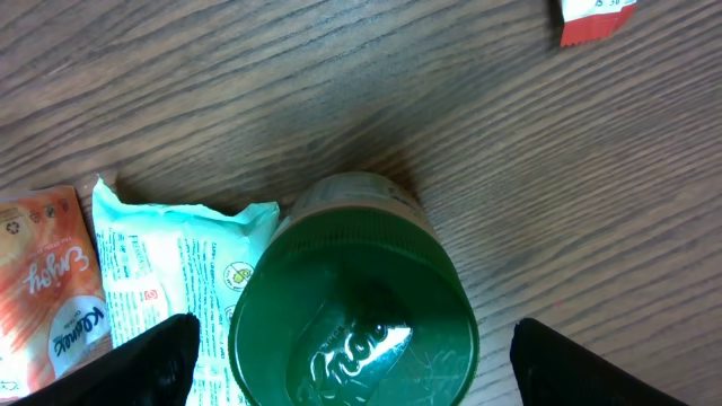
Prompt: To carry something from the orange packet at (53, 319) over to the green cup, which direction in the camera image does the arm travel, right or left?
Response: Right.

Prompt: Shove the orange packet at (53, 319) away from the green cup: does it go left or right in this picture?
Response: Left.

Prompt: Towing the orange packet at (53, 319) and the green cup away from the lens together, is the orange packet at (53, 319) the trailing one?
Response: No.

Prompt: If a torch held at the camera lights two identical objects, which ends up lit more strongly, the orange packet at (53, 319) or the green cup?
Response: The green cup.

